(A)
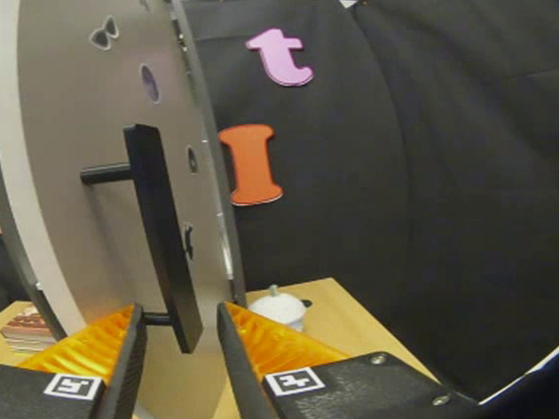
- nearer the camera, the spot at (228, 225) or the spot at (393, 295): The spot at (228, 225).
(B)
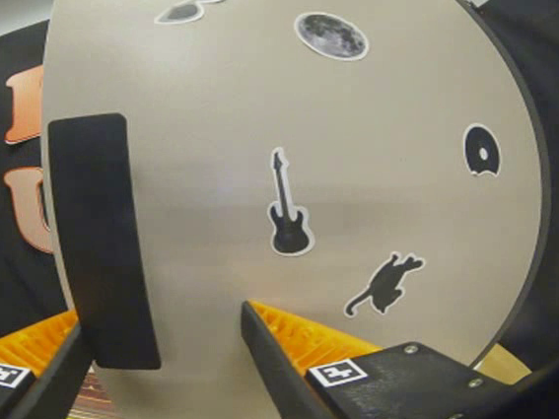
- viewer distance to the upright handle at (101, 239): 4 inches.
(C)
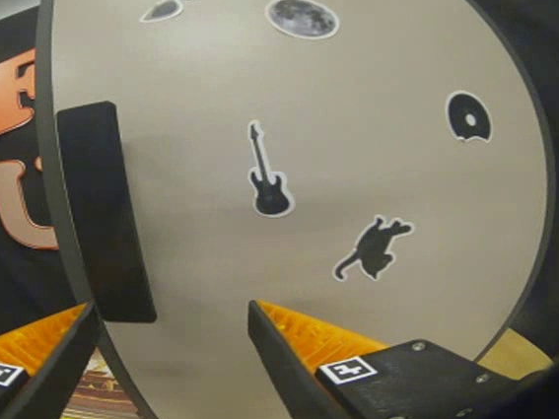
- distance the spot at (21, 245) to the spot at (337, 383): 38 inches.
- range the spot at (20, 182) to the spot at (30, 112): 9 inches.
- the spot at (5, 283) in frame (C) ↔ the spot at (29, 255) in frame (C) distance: 5 inches.
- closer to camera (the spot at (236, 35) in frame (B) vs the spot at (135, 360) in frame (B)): The spot at (135, 360) in frame (B).
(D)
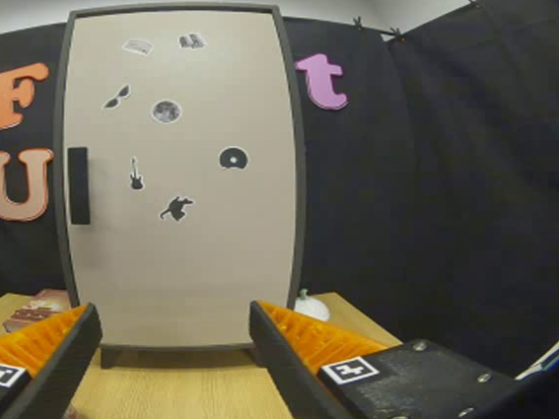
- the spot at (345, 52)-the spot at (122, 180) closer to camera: The spot at (122, 180).
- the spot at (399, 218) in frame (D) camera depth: 48 inches.
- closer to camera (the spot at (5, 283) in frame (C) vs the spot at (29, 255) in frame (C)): The spot at (5, 283) in frame (C).
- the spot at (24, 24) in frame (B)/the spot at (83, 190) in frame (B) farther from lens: The spot at (24, 24) in frame (B).
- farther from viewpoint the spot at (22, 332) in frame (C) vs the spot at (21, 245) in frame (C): The spot at (21, 245) in frame (C).
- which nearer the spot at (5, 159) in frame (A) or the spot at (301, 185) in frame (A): The spot at (5, 159) in frame (A).
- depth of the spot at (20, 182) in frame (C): 26 inches.
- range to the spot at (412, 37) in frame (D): 40 inches.
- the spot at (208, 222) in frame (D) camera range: 21 inches.
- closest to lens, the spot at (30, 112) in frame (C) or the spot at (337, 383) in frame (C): The spot at (337, 383) in frame (C).
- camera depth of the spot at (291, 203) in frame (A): 39 inches.
